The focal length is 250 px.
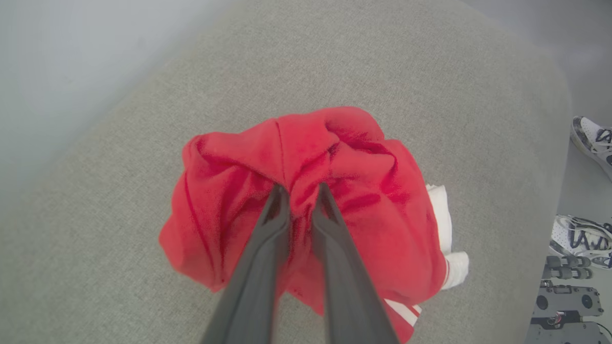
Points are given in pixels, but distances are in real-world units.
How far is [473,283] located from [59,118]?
23.34 inches

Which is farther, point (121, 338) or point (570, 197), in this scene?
point (570, 197)

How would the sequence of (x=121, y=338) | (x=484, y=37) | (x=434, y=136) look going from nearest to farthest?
(x=121, y=338), (x=434, y=136), (x=484, y=37)

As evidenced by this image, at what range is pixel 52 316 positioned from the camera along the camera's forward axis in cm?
20.5

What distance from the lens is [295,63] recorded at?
30.5 centimetres

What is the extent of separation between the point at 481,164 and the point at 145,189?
0.360m

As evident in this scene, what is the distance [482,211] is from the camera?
0.264 meters

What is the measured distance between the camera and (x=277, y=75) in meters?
0.297

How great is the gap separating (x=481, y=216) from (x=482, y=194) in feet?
0.082

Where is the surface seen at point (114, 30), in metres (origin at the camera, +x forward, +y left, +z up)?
(0.379, 0.298, 0.221)

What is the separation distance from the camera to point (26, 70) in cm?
31.1

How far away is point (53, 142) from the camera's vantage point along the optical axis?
387 mm

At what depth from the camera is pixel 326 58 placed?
311 millimetres

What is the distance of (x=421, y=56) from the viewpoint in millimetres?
328

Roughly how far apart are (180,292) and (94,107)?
385 mm

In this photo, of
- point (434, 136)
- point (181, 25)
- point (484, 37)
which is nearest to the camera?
point (434, 136)

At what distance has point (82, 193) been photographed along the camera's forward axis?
244mm

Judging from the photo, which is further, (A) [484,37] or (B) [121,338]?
(A) [484,37]

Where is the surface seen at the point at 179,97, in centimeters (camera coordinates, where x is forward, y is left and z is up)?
(28.6, 14.4, 8.5)

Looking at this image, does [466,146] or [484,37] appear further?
[484,37]

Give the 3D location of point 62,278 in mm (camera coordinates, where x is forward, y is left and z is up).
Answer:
(216, 217, -95)

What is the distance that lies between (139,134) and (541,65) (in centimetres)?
56.4

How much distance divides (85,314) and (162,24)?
45.9 centimetres
